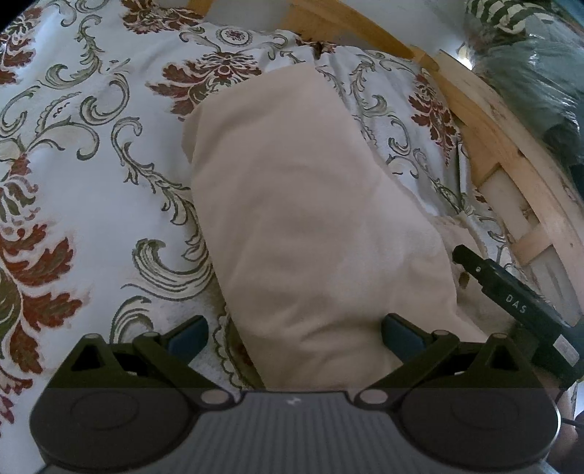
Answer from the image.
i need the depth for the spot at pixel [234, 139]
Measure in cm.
15.8
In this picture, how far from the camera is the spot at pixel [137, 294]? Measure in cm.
14.0
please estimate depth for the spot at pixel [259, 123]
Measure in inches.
6.1
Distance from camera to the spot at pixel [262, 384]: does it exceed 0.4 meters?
No
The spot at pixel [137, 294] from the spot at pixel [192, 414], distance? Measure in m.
0.114
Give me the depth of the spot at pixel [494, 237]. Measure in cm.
32.6
